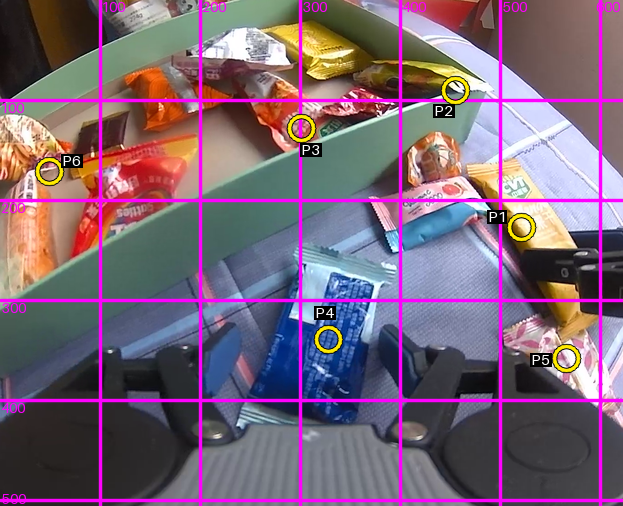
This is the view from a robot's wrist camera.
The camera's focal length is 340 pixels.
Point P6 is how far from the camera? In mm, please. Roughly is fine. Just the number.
215
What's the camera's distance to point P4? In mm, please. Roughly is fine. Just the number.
147
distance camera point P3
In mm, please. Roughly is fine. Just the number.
218
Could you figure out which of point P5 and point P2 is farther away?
point P2
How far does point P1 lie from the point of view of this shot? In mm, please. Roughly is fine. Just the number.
182
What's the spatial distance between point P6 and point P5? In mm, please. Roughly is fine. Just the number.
388
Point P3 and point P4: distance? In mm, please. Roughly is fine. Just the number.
142
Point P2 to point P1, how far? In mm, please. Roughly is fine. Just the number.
94
